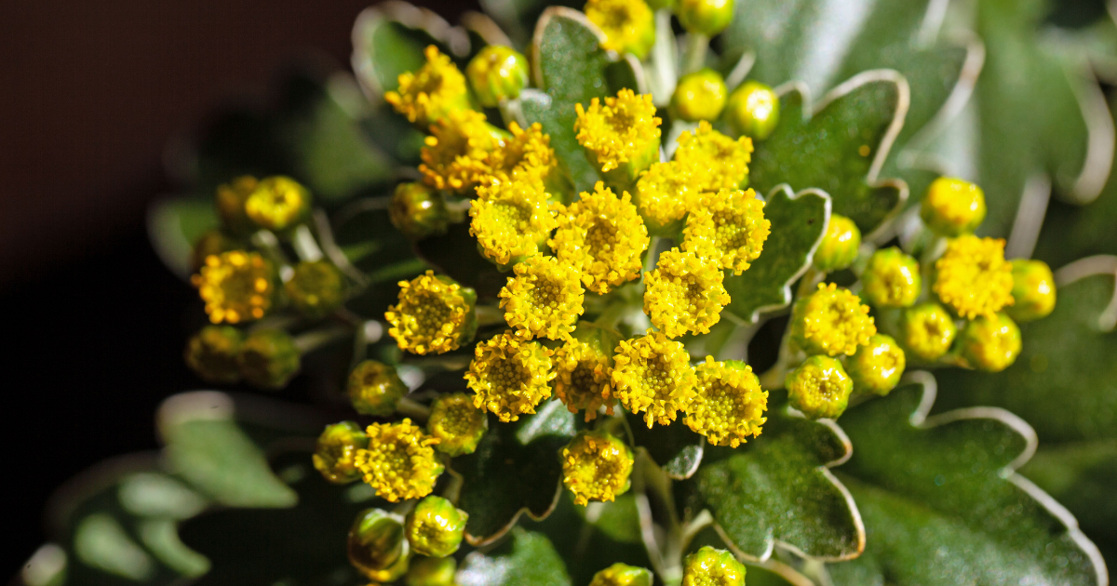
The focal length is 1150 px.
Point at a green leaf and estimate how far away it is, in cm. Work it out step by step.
Location: (781, 490)
Opposite edges: (698, 470), (859, 514)
Size in pixels = √((859 − 698)² + (514 − 470)²) = 167 px
Actual size ≈ 1.1 cm
Depth = focal length × actual size ÷ size in pixels = 1150 × 1.1 ÷ 167 = 7.6 cm
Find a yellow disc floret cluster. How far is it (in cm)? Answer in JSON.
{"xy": [398, 461], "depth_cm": 7.7}
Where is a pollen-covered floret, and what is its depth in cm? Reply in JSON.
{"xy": [601, 239], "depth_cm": 7.4}
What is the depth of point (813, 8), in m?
0.100
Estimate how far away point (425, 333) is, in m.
0.076
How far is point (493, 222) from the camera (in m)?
0.074
